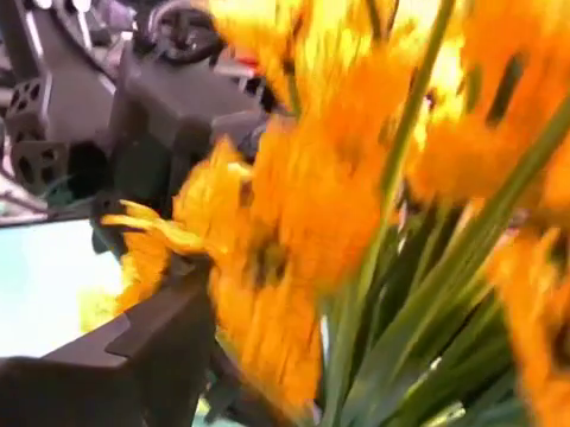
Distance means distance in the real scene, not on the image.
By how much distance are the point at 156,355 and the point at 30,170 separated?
7.66 inches

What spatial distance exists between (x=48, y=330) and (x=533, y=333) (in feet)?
1.266

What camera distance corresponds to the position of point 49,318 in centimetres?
35.4

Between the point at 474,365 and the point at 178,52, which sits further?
the point at 178,52

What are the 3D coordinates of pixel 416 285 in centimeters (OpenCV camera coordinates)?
(2.6, 1.4, 7.6)

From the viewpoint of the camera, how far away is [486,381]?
0.251 ft

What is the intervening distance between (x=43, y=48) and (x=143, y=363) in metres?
0.236

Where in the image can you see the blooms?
(297, 224)

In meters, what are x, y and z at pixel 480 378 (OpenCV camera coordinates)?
(0.040, 0.034, 0.078)

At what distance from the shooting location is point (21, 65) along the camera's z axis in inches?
8.88

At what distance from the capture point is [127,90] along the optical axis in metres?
0.177

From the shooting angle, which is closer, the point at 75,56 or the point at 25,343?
the point at 75,56

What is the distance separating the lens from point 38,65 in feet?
0.733

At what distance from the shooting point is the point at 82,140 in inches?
7.86

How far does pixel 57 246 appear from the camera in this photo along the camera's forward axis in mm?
443

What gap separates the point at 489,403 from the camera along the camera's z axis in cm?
7.6

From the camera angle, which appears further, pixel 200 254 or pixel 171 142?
pixel 171 142
